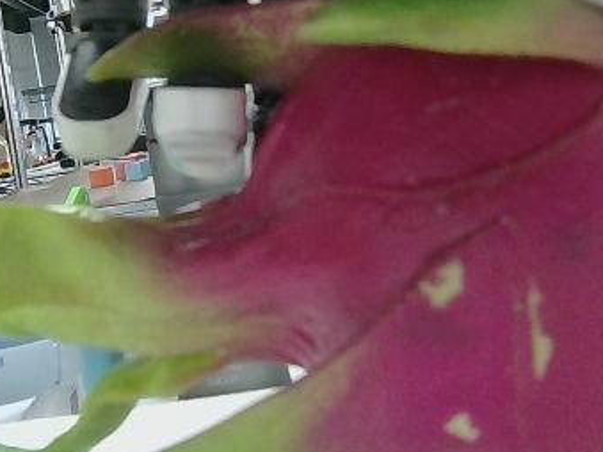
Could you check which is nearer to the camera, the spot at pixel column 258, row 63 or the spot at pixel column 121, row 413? the spot at pixel column 258, row 63
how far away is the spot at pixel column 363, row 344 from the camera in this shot 10.9 centimetres
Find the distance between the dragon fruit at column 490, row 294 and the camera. 10.3 centimetres
